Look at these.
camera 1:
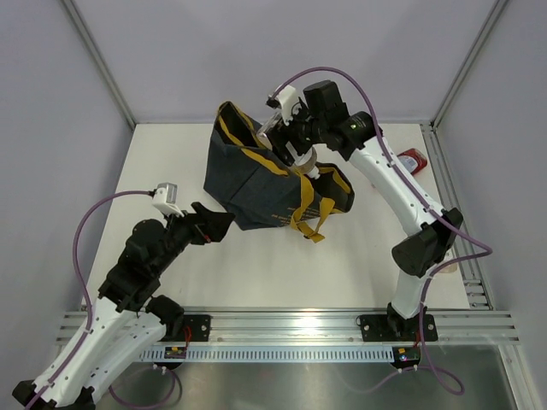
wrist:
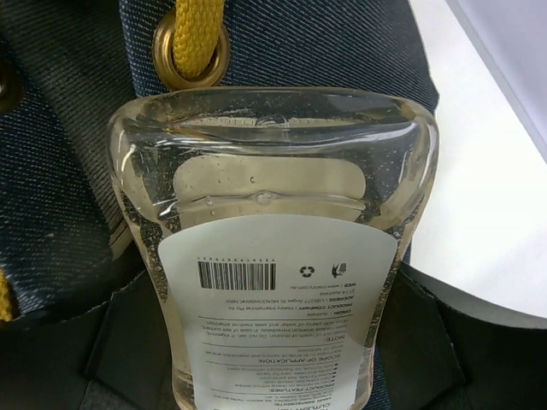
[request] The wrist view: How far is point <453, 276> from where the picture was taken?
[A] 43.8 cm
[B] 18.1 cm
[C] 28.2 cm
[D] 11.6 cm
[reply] A
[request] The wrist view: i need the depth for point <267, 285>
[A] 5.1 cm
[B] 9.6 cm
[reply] B
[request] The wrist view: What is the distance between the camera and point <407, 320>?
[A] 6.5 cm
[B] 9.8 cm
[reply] B
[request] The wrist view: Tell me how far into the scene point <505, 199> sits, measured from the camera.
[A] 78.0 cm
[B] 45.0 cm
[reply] B
